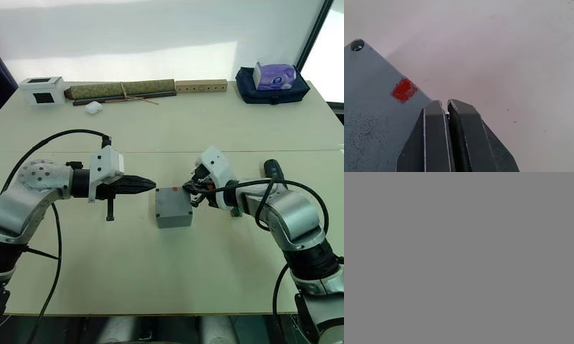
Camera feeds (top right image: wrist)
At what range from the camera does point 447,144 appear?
0.07 meters

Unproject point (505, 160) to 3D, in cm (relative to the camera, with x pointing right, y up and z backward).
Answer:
(1.2, -2.0, -6.6)

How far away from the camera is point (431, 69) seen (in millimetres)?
184

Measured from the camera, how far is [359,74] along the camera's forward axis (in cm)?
11.5

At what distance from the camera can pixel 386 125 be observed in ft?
0.33

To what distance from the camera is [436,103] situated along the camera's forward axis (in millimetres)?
96

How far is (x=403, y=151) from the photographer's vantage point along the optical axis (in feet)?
0.23

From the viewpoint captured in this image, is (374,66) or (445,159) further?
(374,66)

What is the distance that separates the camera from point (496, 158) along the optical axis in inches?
2.55

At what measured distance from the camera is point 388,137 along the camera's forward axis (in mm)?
98

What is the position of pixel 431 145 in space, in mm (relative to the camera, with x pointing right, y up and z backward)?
(-7, -16, -65)

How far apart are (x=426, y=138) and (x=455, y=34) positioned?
5.72 inches

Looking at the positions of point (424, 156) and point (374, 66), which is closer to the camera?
point (424, 156)

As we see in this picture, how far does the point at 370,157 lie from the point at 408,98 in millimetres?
30

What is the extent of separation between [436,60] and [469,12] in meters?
0.06

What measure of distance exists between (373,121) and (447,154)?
52 mm

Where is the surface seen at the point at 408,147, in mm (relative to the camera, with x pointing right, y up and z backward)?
(-15, -18, -70)

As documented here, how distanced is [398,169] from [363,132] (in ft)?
0.15

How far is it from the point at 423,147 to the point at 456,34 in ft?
0.48

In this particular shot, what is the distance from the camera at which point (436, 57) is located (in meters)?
0.19
